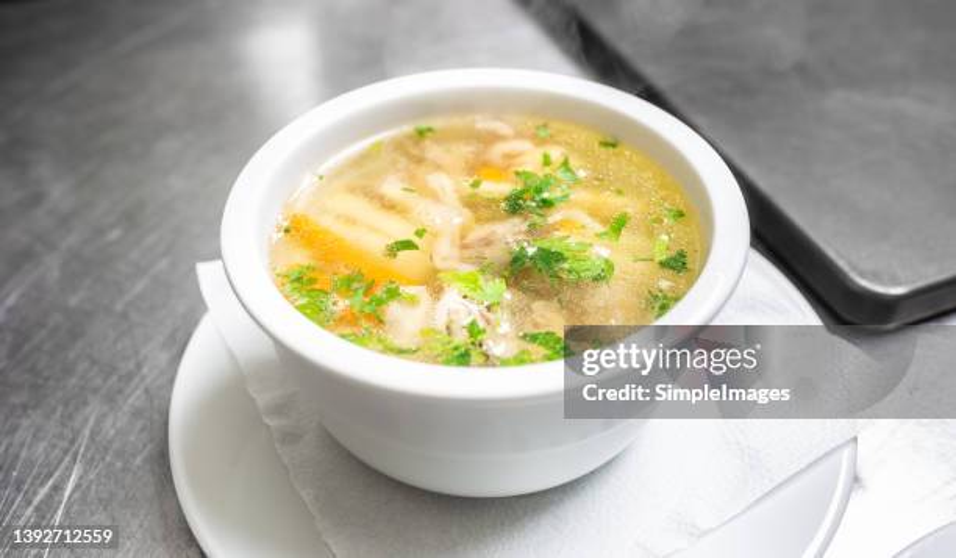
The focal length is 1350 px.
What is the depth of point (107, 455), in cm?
40.5
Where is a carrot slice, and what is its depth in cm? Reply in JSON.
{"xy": [342, 253], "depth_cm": 37.3}
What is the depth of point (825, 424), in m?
0.37
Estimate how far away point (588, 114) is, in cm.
40.4
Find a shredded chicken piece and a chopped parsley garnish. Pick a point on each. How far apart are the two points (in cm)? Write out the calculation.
Shredded chicken piece: pixel (435, 214), depth ≈ 38.6 cm
Chopped parsley garnish: pixel (561, 260), depth ≈ 36.3 cm
Gap in the image plane ≈ 3.7 cm
Depth gap = 38.6 - 36.3 = 2.3 cm
Total distance = √(gap in the image plane² + depth gap²) = √(3.7² + 2.3²) = 4.4 cm
